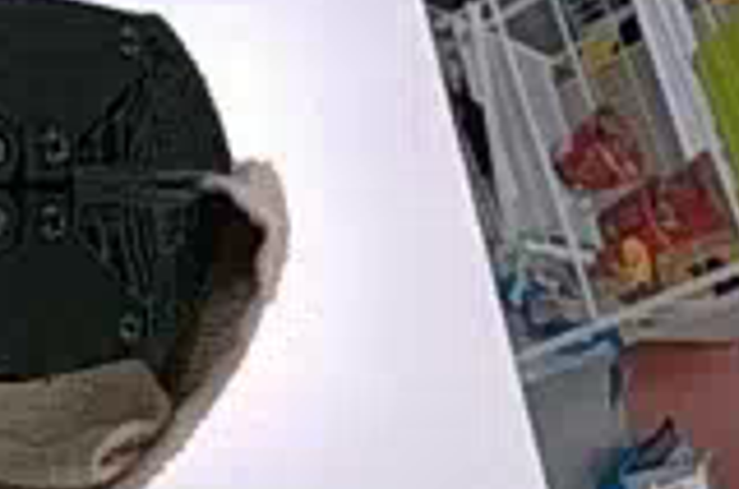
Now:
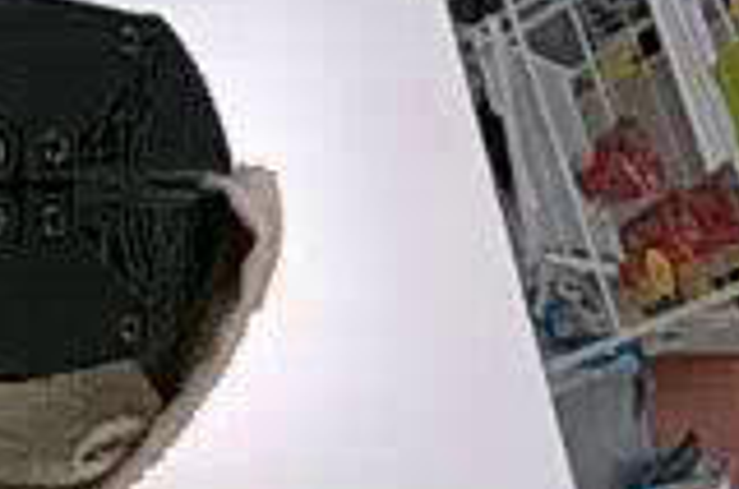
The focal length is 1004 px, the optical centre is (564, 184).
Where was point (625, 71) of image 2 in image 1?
[605, 59]
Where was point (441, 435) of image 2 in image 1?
[409, 421]
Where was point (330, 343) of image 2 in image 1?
[298, 329]
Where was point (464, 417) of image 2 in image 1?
[433, 403]
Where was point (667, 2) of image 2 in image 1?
out of view
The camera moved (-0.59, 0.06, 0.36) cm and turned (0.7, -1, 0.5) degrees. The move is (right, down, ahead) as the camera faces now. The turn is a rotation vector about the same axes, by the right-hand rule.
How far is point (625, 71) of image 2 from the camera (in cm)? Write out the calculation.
In image 1: (605, 59)
Lens distortion: small
Corrected for the turn = (605, 59) rotated by (-0.7, 1, -0.5) degrees = (621, 71)
Parallax in x = 621 - 625 = -4 px, too small to triangulate
Depth ~ 244.4 cm
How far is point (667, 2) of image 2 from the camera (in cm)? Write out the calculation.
In image 1: out of view, so can't triangulate
Depth ~ 201.5 cm
